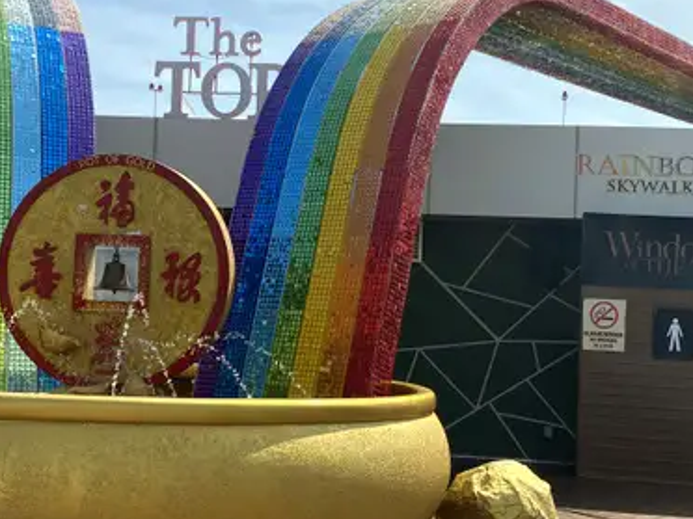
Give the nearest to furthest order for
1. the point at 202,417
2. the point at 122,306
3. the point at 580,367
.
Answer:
the point at 202,417, the point at 122,306, the point at 580,367

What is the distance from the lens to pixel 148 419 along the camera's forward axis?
5499 mm

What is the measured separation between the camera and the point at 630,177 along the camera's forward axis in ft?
35.3

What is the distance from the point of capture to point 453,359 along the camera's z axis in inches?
455

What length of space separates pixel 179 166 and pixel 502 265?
10.9 feet

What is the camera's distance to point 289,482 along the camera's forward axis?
571 centimetres

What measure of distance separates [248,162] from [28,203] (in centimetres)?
211

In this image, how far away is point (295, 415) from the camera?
19.1 feet

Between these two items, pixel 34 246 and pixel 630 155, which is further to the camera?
pixel 630 155

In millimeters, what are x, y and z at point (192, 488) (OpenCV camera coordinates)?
(-736, 1095, 5498)

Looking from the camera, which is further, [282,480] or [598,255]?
[598,255]

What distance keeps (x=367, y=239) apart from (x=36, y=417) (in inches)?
124

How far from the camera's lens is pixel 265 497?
5642 millimetres

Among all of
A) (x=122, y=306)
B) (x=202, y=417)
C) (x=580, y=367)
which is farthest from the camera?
(x=580, y=367)

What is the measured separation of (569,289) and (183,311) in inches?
206

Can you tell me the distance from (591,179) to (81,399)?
6.58 m

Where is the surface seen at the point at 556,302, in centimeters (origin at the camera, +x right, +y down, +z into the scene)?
(205, 42, 1146)

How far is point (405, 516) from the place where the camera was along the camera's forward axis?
641cm

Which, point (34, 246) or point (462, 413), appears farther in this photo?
point (462, 413)

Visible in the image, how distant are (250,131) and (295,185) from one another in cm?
257

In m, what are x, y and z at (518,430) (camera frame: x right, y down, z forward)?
(1.69, 1.69, 11.51)

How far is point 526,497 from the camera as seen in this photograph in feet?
24.1

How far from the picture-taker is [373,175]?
8214 millimetres
